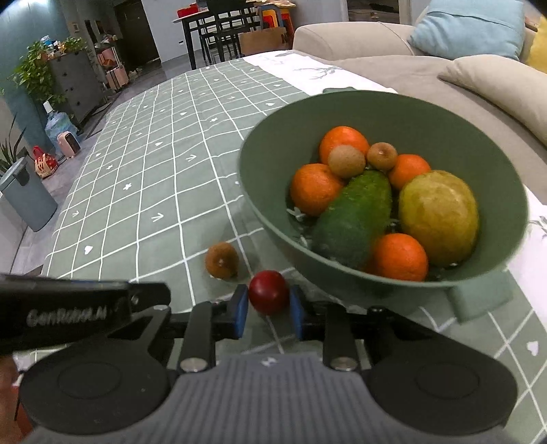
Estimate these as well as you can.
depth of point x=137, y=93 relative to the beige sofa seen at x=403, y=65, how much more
2.088 metres
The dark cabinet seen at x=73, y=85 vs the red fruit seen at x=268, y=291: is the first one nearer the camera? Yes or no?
No
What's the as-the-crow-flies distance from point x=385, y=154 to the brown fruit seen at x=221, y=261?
0.152 metres
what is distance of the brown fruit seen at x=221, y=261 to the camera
0.180 metres
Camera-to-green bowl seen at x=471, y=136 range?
0.151 metres
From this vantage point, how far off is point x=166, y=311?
0.086 metres
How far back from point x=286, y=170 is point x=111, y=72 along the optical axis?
2.711 metres
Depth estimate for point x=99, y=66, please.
2.958 metres
